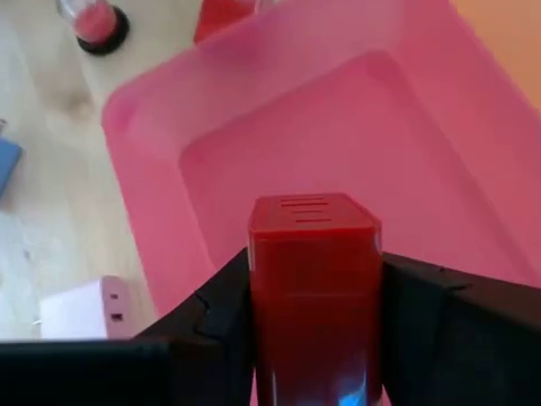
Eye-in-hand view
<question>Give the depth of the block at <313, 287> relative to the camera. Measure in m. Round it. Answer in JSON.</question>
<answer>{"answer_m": 0.07}</answer>
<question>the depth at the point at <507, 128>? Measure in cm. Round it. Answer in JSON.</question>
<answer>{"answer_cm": 21}</answer>
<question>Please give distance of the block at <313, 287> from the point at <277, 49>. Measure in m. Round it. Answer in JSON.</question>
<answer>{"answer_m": 0.19}</answer>
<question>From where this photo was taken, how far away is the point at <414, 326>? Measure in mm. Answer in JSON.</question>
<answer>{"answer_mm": 65}</answer>
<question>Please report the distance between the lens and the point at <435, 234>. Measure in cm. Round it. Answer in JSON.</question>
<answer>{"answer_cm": 21}</answer>
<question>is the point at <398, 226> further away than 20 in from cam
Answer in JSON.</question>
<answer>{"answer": false}</answer>
